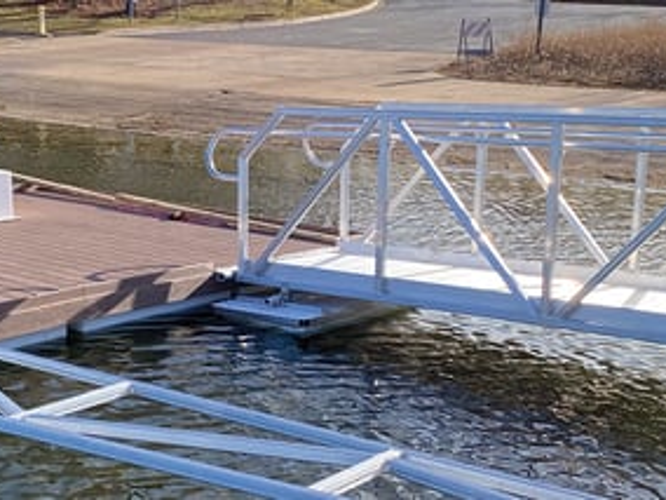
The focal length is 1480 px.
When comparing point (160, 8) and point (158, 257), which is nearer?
point (158, 257)

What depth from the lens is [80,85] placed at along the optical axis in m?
28.3

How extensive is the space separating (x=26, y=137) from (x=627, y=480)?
16277 millimetres

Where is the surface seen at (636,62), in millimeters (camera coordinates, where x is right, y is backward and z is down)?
(5628, -28090, -3491)

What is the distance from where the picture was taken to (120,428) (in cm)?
680

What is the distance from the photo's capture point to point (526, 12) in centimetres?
4531

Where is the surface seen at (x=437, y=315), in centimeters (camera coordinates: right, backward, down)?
(75, -1080, 47)

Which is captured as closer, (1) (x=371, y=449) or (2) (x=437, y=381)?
(1) (x=371, y=449)

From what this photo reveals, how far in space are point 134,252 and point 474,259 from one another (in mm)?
2507

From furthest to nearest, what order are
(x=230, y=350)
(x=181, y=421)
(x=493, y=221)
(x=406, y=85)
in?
(x=406, y=85)
(x=493, y=221)
(x=230, y=350)
(x=181, y=421)

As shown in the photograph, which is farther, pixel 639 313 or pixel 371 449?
pixel 639 313

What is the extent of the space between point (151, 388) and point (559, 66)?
2271cm

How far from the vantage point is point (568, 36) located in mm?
32243

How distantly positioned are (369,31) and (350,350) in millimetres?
31459

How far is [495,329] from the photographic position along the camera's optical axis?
405 inches

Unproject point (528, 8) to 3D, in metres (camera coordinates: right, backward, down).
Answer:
(6.18, -47.57, -7.65)

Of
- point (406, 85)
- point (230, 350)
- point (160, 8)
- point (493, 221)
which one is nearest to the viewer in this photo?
point (230, 350)

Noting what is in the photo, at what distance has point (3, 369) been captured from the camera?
8801 millimetres

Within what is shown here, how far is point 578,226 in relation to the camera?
9.73 metres

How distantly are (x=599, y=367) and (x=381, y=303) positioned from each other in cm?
167

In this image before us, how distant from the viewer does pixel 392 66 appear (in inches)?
1231

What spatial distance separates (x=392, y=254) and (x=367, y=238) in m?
0.63

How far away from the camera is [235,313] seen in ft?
33.3
